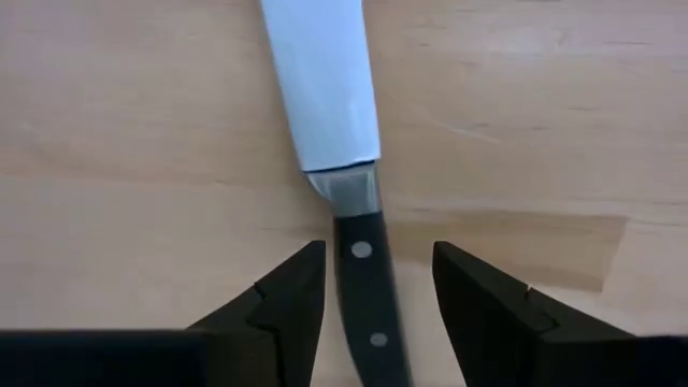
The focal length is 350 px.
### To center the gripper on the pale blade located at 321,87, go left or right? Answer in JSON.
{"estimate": "left"}

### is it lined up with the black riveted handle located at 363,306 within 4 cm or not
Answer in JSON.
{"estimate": true}

